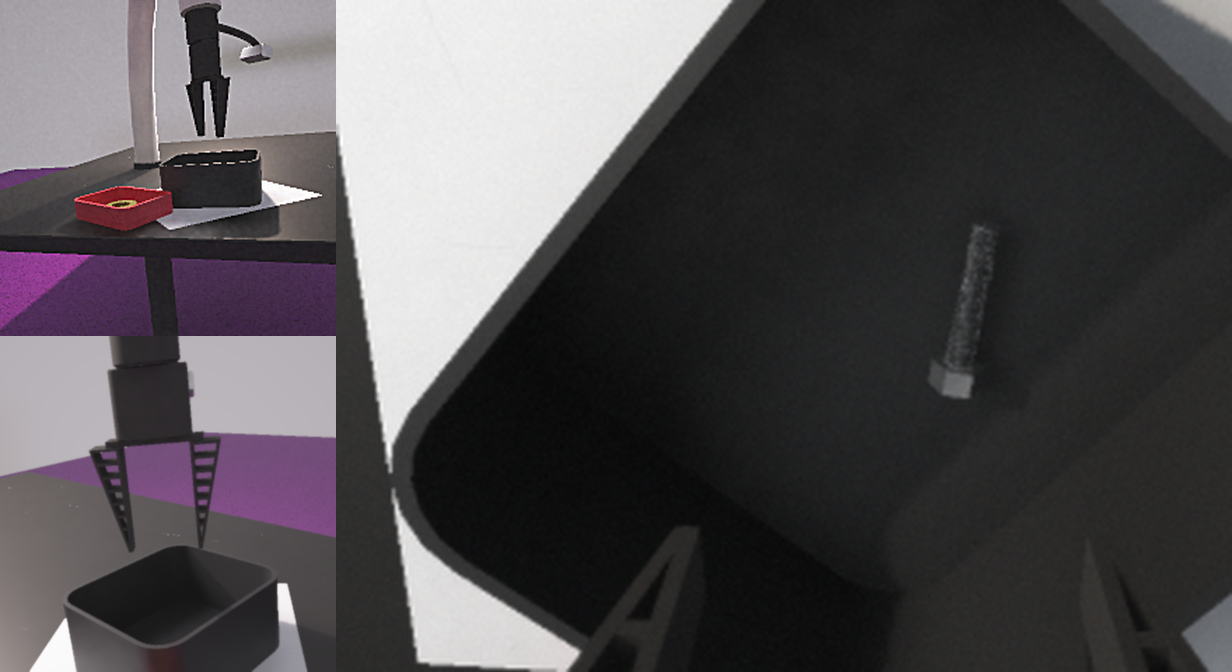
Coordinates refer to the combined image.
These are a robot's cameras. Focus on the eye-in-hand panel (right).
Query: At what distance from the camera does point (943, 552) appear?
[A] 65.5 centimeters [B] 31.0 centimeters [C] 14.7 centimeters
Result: [B]
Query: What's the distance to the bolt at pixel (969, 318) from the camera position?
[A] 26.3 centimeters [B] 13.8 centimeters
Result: [A]
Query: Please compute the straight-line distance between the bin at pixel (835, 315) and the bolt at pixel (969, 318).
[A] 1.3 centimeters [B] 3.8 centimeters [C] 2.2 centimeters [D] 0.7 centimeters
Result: [B]
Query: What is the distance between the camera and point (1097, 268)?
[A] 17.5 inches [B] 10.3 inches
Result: [B]
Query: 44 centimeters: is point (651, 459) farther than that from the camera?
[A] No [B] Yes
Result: [A]
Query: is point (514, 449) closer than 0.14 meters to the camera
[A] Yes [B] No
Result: [B]
